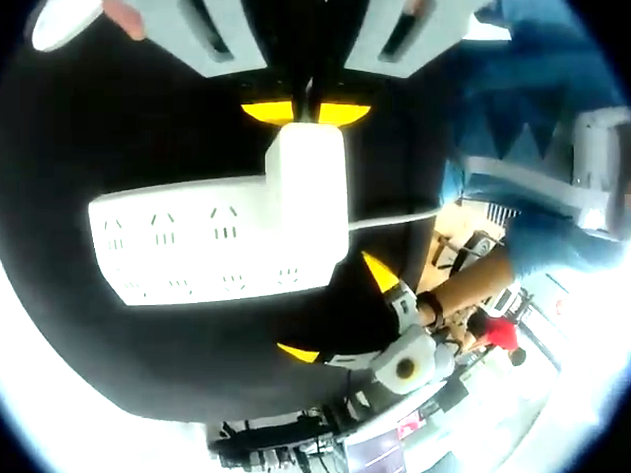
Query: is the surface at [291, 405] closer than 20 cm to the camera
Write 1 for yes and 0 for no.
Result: 0
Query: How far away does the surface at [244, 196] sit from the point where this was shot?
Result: 14.3 cm.
